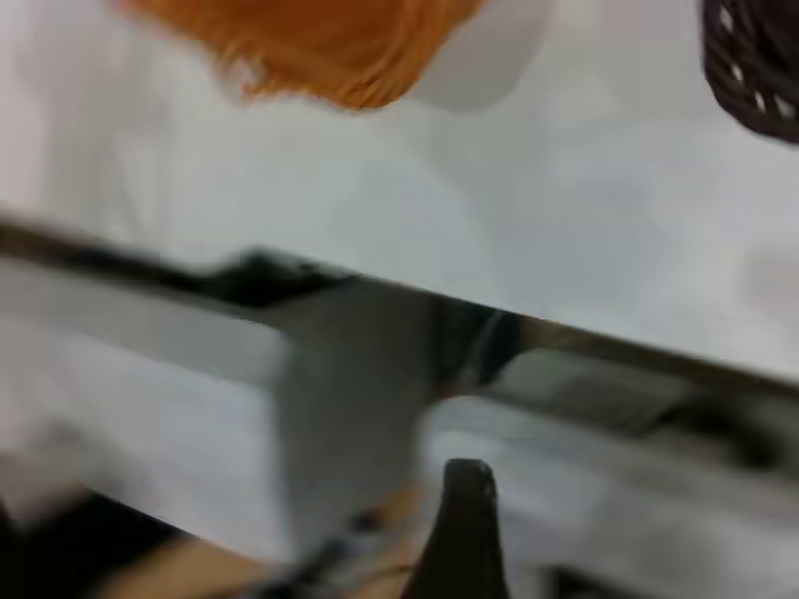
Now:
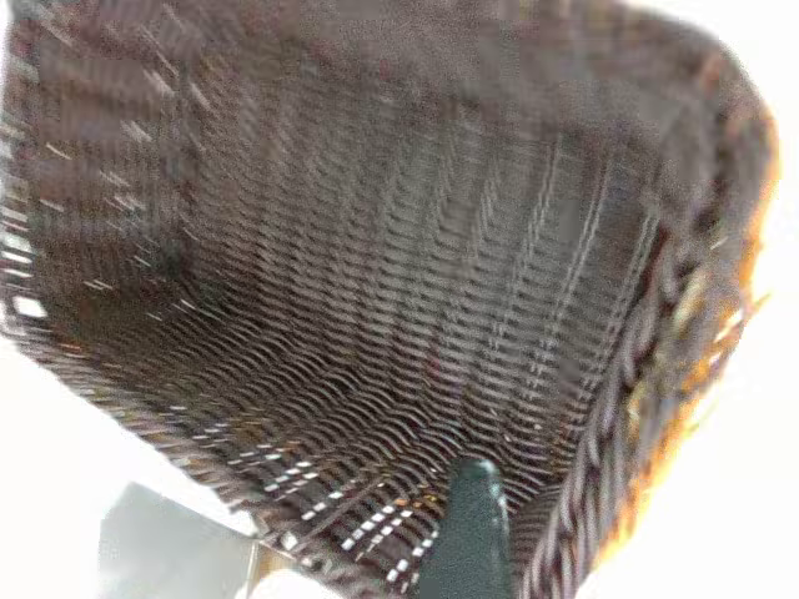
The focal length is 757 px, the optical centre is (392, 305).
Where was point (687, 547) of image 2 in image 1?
out of view
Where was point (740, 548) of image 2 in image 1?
out of view
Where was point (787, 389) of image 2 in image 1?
out of view
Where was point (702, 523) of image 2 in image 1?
out of view
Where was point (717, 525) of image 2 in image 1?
out of view
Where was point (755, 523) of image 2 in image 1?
out of view
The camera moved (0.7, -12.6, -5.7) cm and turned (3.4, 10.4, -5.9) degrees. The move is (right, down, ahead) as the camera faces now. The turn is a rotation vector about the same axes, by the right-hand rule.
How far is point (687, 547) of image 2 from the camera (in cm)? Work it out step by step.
In image 1: out of view, so can't triangulate
Depth by eye: about 36.7 cm
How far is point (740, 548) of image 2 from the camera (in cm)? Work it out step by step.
In image 1: out of view, so can't triangulate
Depth by eye: about 35.6 cm
